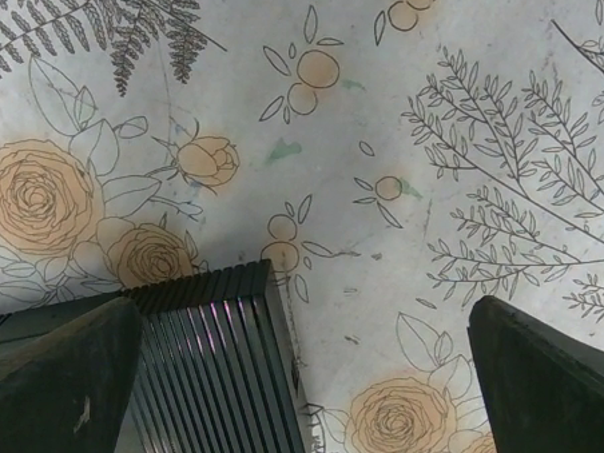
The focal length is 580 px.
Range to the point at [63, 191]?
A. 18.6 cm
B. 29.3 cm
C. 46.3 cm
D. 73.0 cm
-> A
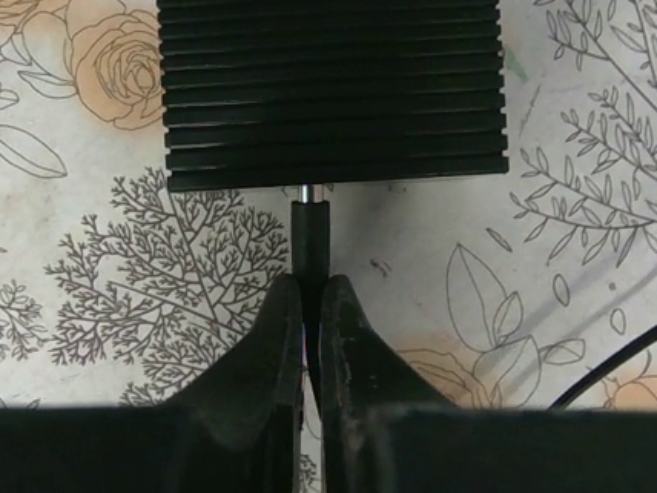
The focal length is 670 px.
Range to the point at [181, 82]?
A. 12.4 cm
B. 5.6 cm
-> A
